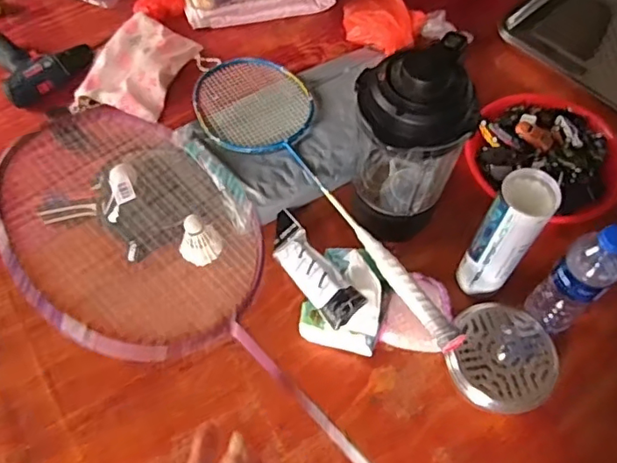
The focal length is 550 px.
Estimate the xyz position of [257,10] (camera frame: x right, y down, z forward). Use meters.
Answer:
(-0.100, -0.428, 1.070)

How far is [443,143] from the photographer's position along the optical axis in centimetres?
64.0

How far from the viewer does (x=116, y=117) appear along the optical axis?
0.512 meters

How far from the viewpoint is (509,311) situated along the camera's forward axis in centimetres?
76.0

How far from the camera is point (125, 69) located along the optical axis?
97.7 cm

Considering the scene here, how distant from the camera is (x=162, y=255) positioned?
0.818 metres

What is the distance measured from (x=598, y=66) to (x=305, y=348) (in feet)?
2.524

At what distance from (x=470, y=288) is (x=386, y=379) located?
0.178 meters

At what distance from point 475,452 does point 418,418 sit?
7.9 cm

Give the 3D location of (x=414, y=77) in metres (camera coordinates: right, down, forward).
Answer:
(0.121, -0.176, 0.630)

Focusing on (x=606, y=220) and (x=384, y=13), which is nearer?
(x=606, y=220)

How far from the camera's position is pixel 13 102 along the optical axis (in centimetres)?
95.6

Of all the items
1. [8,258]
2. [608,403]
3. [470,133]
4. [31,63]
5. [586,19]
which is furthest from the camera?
[586,19]

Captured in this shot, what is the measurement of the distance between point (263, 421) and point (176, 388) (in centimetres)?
12.5

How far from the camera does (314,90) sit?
977 mm

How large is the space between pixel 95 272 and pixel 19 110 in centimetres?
37.7

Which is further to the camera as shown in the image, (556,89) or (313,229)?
(556,89)

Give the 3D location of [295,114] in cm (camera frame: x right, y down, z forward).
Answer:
(-2.1, -19.6, 92.4)

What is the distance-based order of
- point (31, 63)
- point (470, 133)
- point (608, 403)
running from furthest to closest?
point (31, 63) > point (608, 403) > point (470, 133)

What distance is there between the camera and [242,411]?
0.734m

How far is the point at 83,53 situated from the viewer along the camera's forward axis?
1.003 m

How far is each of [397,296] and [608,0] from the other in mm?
785

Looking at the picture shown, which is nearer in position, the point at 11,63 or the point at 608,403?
the point at 608,403
